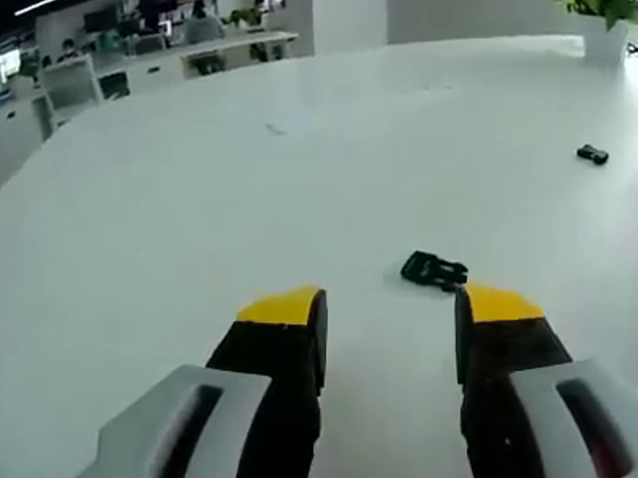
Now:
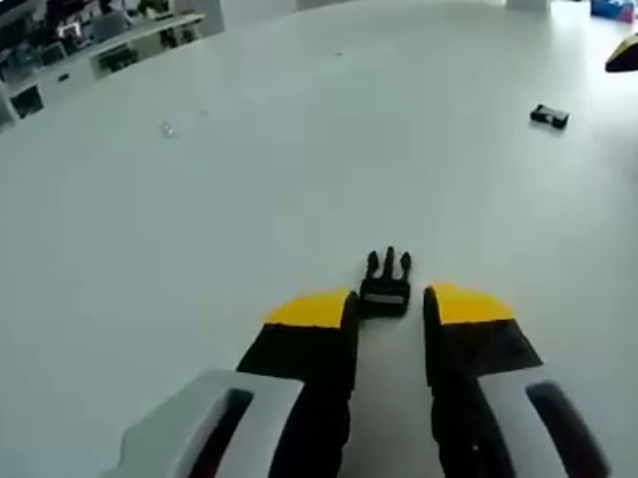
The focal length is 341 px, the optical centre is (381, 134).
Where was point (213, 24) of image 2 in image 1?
[304, 45]
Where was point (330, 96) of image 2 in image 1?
[417, 121]
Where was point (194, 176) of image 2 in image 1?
[298, 165]
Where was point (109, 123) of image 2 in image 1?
[213, 115]
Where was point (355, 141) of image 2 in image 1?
[435, 157]
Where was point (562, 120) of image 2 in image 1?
[602, 158]
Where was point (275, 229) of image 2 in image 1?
[365, 208]
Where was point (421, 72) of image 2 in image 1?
[496, 111]
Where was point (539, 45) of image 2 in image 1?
[604, 97]
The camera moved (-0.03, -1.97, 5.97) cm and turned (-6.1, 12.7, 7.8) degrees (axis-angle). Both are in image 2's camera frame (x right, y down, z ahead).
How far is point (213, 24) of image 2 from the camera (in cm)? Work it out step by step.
Match in image 1: (304, 45)
Lens distortion: too large to triangulate
Estimated depth ≈ 233.4 cm
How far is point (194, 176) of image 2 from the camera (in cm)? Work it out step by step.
Match in image 1: (298, 165)
Lens distortion: too large to triangulate
Estimated depth ≈ 22.2 cm
